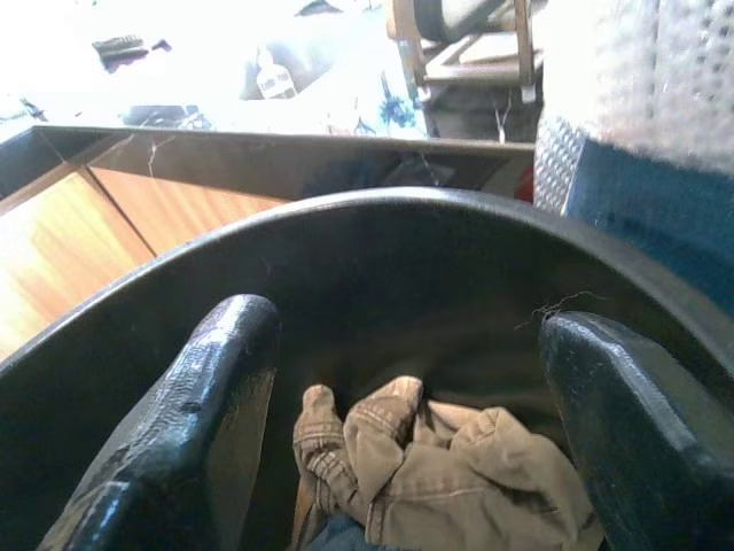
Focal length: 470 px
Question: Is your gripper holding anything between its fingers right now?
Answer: No, nothing is gripped.

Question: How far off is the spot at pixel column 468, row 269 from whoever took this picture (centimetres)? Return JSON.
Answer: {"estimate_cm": 21.3}

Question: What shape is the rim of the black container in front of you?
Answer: Curved and rounded.

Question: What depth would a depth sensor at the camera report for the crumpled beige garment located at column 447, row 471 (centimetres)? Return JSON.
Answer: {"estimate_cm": 25.3}

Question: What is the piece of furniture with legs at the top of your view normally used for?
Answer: It is a chair, normally used for sitting on.

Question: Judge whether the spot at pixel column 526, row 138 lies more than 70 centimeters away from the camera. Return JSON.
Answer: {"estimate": false}

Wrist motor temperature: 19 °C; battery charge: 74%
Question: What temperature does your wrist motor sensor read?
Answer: My wrist motor temperature reads 19 °C.

